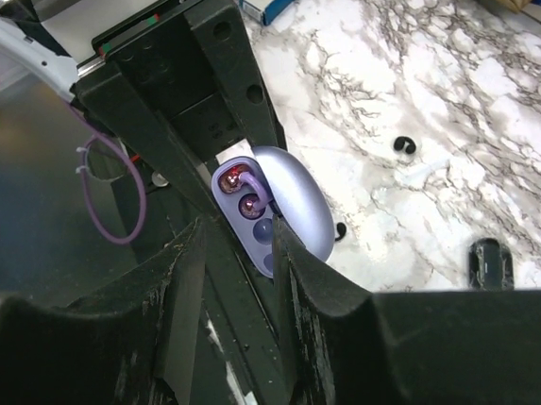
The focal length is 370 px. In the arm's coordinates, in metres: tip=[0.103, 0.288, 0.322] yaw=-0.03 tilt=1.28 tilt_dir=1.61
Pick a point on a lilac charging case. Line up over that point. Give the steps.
Lilac charging case: at (286, 180)
Going straight down, the gripper lands at: (256, 247)
Error right in the image ≈ 0.019 m
Error up in the image ≈ 0.022 m
Image right, in the arm's axes = (cos(yaw), sin(yaw)) = (cos(-0.03), sin(-0.03)) = (1.000, -0.030)
Image up, in the arm's axes = (-sin(yaw), cos(yaw)) = (0.030, 1.000)
Move = error right · image right + error up · image up = 0.019 · (1.000, -0.030) + 0.022 · (0.030, 1.000) = (0.020, 0.021) m
Goal = tip + move = (0.103, 0.288) + (0.020, 0.021) = (0.123, 0.309) m
Distance to move = √(0.020² + 0.021²) = 0.029 m
Already lined up (within 0.02 m)? 0.029 ≥ 0.02, so no
